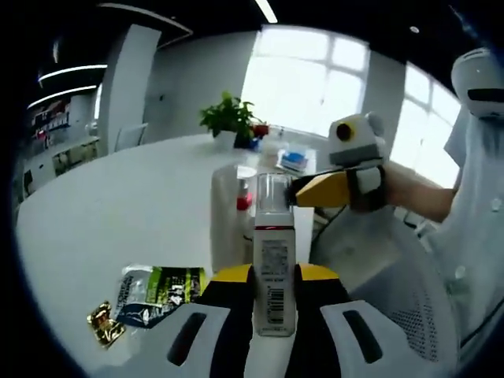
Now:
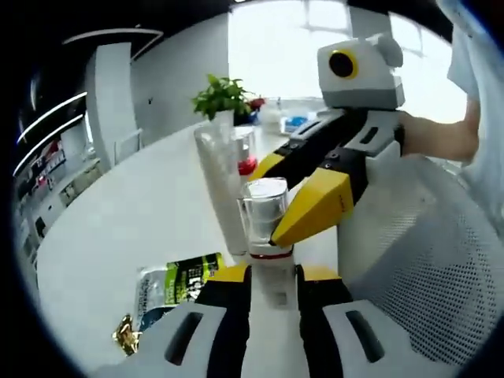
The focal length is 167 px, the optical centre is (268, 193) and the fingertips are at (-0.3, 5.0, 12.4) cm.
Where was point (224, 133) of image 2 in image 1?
[231, 174]
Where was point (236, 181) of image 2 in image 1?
[234, 214]
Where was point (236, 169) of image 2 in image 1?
[235, 203]
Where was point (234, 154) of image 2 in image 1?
[235, 190]
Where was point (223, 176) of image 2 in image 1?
[225, 205]
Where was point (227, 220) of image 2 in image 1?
[219, 244]
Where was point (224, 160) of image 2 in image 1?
[228, 193]
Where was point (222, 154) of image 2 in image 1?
[227, 189]
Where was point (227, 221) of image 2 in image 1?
[218, 244]
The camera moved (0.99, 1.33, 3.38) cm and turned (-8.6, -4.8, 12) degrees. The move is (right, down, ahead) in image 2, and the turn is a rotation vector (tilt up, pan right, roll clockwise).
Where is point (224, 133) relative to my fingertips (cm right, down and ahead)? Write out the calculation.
Same point in image 1: (231, 174)
Lens distortion: too large to triangulate
Estimated depth ~ 14.2 cm
Right of the camera ~ -3.9 cm
Down from the camera ~ -5.5 cm
From the fingertips = (right, down, depth) - fingertips = (-3.9, -5.5, 14.2) - (-0.3, 5.0, 12.4) = (-3.6, -10.5, 1.8) cm
Between the fingers? no
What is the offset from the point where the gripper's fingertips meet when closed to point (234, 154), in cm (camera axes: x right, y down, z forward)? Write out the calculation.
Same point in image 1: (235, 190)
Lens distortion: too large to triangulate
Estimated depth ~ 16.0 cm
Right of the camera = (x - centre x) * depth / focal length = (234 - 268) * 16.0 / 167 = -3.3 cm
Down from the camera = (y - centre y) * depth / focal length = (154 - 193) * 16.0 / 167 = -3.7 cm
From the fingertips = (right, down, depth) - fingertips = (-3.3, -3.7, 16.0) - (-0.3, 5.0, 12.4) = (-3.0, -8.7, 3.6) cm
Between the fingers? no
